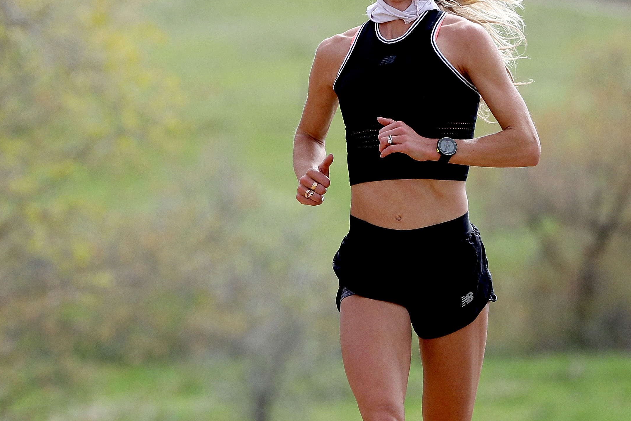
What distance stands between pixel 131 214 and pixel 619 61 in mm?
32852

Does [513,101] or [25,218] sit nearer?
[513,101]

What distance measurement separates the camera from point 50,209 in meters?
26.4

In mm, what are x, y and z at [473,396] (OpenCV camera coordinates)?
(570, 672, 8125)

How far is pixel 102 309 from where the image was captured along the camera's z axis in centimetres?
2785

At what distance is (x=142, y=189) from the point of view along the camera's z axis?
51.7 metres

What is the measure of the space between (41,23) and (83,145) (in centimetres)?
316

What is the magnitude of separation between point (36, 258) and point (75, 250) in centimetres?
228

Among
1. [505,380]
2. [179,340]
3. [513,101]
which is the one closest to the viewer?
[513,101]

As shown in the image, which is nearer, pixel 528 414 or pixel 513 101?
pixel 513 101

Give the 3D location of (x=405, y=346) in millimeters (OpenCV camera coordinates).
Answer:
(311, 472, 7762)

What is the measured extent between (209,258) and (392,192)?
21998 millimetres

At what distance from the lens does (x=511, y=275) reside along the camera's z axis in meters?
62.0

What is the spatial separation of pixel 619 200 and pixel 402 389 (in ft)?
172

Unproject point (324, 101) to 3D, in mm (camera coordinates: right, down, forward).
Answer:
(33, -400, 8283)

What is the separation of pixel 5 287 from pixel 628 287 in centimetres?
3443

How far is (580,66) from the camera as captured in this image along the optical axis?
64.0 meters

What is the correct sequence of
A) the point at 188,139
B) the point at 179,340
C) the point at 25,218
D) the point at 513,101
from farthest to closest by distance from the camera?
1. the point at 179,340
2. the point at 188,139
3. the point at 25,218
4. the point at 513,101

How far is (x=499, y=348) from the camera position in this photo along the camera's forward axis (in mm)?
61690

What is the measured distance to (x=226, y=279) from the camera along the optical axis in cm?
4547

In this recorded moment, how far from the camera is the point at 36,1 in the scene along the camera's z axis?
2570cm

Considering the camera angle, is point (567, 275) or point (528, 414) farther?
point (567, 275)

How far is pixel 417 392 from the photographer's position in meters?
50.3
